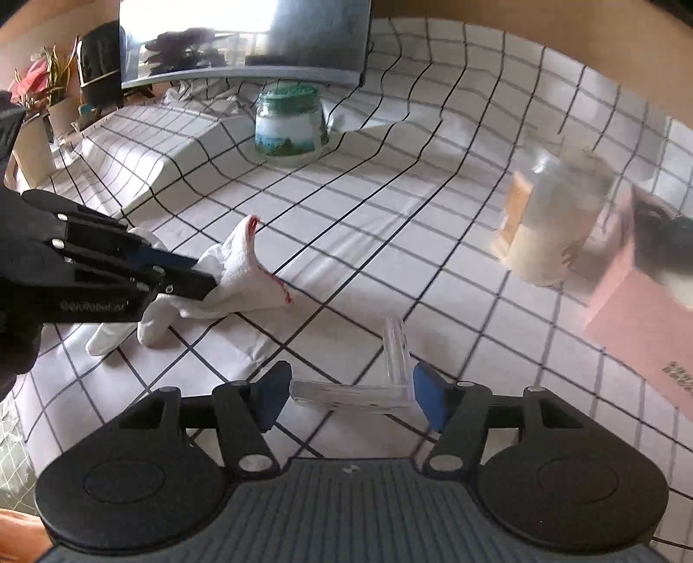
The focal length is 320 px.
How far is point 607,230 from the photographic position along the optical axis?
0.27 m

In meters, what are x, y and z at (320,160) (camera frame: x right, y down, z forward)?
(-0.034, -0.145, 0.342)

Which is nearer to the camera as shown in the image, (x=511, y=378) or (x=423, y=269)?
(x=511, y=378)

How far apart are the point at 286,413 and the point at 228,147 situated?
0.31 metres

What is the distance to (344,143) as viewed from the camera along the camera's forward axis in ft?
1.17

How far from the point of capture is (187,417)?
0.249ft

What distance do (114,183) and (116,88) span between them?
563 millimetres

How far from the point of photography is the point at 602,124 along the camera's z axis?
0.789ft

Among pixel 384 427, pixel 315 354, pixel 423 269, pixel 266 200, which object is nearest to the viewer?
pixel 384 427

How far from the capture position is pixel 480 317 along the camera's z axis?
0.20 metres

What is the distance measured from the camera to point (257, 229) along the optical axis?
26.0 centimetres

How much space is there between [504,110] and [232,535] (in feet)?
1.39

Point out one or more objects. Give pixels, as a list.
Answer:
- clear L-shaped clip (398, 394)

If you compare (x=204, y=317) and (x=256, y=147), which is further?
(x=256, y=147)

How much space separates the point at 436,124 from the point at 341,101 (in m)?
0.14

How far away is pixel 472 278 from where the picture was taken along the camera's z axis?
22.6 centimetres

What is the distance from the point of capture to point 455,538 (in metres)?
0.04

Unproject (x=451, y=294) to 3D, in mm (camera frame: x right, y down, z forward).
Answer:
(70, 3, 216)
